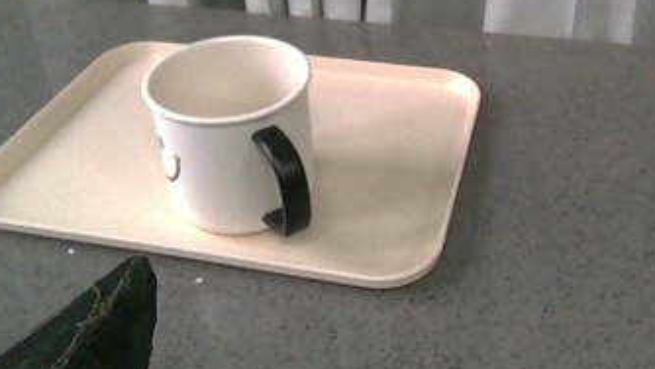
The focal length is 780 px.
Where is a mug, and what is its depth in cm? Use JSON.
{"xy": [240, 156], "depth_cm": 41.4}
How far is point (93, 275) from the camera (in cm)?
43.6
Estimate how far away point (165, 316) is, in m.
0.411
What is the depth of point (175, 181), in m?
0.446
